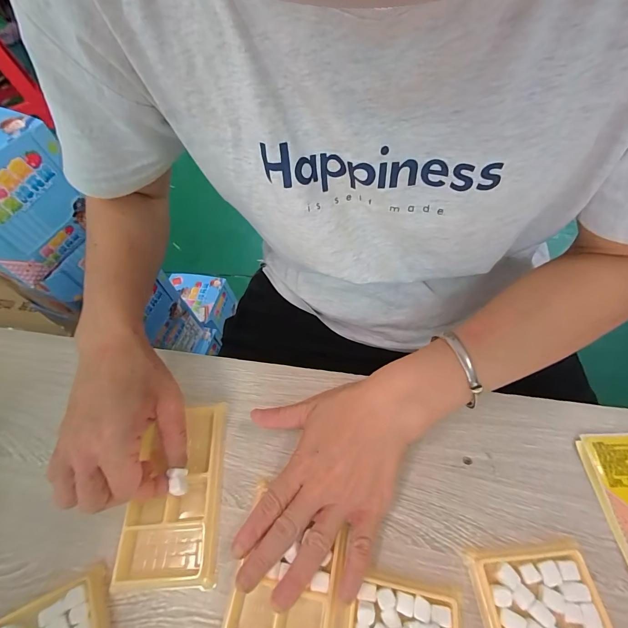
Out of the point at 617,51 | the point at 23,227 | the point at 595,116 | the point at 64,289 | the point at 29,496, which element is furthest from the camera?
the point at 64,289

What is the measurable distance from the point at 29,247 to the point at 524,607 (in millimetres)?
572

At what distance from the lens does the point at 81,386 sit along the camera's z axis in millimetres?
251

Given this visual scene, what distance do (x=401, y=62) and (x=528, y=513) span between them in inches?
12.18

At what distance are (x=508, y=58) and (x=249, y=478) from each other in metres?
0.327

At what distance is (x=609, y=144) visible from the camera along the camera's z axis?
183mm

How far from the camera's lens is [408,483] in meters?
0.272

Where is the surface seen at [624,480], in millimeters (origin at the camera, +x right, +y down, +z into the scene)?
(234, 126, 254)

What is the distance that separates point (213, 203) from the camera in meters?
1.389

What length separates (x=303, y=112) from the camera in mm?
198

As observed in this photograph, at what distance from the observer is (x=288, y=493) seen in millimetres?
252

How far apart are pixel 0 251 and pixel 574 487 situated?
0.596m

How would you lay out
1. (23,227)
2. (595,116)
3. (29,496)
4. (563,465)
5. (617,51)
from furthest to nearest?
(23,227) > (29,496) > (563,465) > (595,116) > (617,51)

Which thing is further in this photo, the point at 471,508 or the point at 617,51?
the point at 471,508

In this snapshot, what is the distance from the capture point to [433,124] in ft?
0.620

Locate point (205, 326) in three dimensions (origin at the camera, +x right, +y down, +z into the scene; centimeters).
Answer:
(-26.9, 3.1, 83.2)

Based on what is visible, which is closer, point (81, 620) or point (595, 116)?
point (595, 116)

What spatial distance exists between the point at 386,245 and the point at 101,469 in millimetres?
260

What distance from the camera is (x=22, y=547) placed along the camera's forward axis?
0.914 ft

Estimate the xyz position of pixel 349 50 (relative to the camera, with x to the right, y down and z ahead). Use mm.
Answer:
(18, -133, 170)

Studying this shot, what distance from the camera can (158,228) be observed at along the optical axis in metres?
0.368

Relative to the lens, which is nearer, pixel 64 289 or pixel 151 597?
pixel 151 597

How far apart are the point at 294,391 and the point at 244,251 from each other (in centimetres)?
119.8
